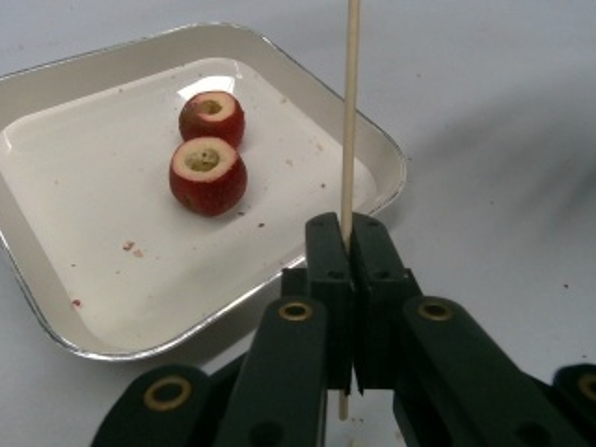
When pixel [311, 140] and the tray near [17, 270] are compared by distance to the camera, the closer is the tray near [17, 270].
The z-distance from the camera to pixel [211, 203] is one hundred fifty-five millimetres.
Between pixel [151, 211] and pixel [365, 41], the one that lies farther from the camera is pixel [365, 41].
